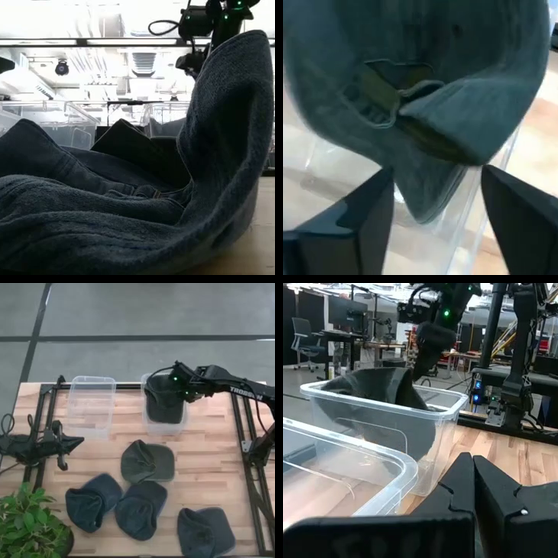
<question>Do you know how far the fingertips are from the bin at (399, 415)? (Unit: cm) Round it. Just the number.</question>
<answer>30</answer>
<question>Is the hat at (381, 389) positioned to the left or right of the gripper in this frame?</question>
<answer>left</answer>
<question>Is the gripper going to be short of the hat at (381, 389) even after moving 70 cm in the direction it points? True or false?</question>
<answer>false</answer>
